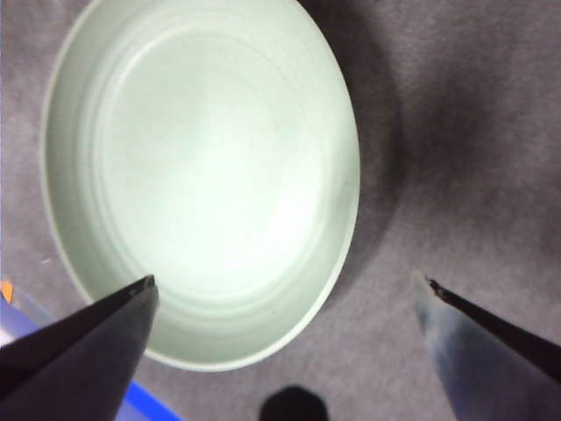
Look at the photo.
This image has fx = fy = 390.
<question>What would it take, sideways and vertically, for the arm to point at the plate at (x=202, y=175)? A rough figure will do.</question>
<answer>Left 2in; up 0in.</answer>
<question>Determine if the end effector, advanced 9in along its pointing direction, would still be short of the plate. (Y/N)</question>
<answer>N.</answer>
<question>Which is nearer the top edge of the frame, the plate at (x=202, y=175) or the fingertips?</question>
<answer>The plate at (x=202, y=175).</answer>
